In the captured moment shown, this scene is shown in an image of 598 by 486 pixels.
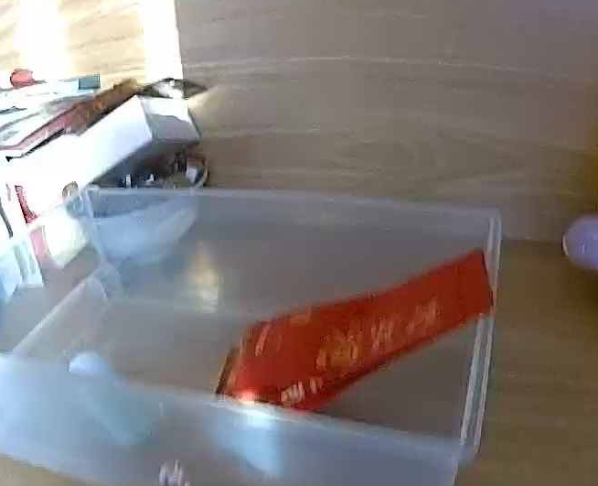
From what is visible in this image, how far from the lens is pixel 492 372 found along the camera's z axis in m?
0.27

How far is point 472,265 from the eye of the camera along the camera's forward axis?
0.23 metres

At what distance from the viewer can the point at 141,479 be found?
212mm

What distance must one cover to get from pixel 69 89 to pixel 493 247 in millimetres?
334

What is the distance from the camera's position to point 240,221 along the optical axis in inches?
12.58

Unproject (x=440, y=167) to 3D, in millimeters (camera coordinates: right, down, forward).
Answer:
(98, -56, 393)

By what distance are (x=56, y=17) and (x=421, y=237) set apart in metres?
0.36

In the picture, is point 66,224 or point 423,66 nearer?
point 66,224

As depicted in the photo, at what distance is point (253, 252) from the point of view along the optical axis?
1.071ft

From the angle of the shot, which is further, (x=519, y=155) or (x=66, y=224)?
(x=519, y=155)

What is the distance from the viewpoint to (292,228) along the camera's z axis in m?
0.31

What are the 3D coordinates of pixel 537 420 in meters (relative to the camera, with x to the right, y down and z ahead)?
(0.113, 0.081, 0.240)

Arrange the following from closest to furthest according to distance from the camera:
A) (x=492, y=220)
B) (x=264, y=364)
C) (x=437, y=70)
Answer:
(x=264, y=364), (x=492, y=220), (x=437, y=70)

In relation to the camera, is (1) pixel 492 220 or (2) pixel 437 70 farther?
(2) pixel 437 70

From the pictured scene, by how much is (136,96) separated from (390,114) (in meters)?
0.17

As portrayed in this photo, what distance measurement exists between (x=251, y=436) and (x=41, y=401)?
9.4 cm

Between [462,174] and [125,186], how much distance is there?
240 mm

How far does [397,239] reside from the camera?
0.956ft

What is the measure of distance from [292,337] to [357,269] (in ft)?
0.24

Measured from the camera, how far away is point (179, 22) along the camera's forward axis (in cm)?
40.0

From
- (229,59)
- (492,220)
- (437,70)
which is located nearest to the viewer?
(492,220)

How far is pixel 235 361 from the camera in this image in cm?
25.4

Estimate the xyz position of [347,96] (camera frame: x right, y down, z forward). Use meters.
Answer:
(0.032, -0.105, 0.391)
